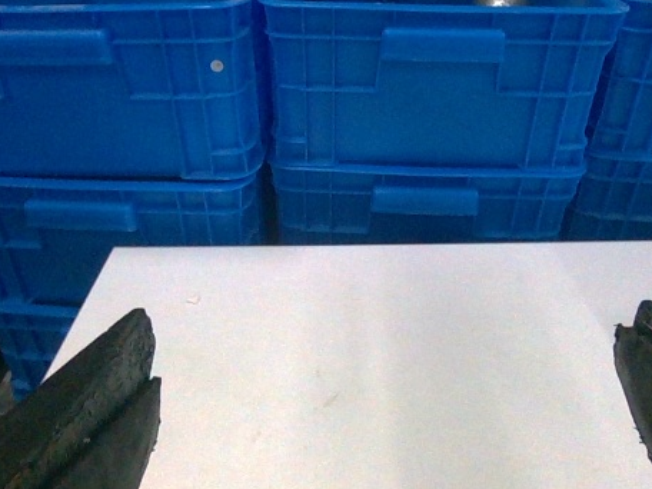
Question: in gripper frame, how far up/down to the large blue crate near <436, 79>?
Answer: 112 mm down

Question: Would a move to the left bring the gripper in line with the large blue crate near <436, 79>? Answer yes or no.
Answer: no

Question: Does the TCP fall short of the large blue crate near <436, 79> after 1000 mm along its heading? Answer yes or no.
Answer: no

